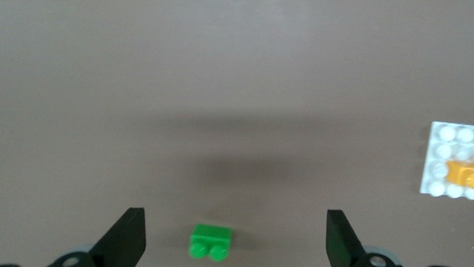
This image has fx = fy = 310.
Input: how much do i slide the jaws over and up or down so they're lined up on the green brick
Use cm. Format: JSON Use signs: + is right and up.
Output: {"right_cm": -6.2, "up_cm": -19.7}
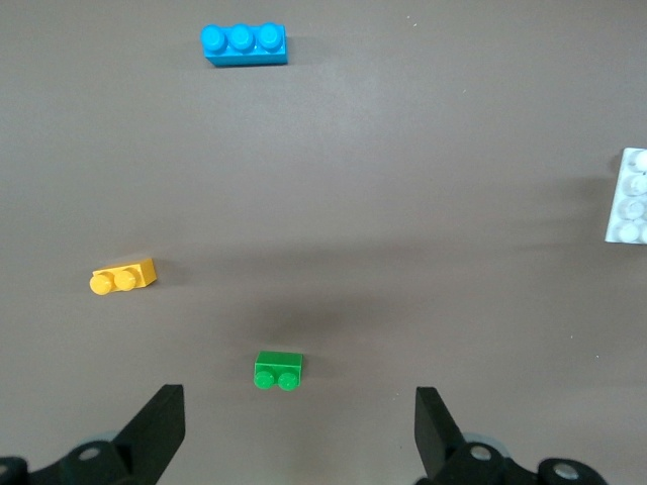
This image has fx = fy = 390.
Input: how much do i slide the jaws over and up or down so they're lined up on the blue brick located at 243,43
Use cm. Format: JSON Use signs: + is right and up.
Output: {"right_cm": -8.4, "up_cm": 26.5}
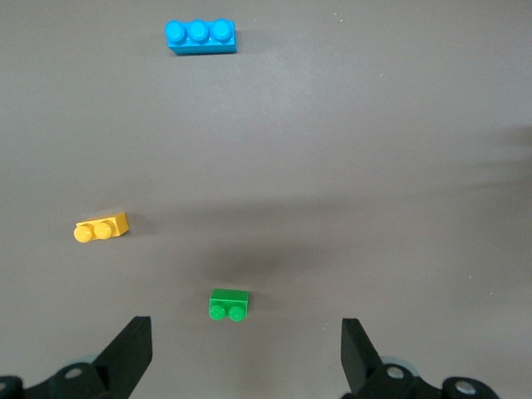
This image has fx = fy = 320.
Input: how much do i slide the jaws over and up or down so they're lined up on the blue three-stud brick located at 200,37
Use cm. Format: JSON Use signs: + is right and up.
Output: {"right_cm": -8.3, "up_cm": 26.3}
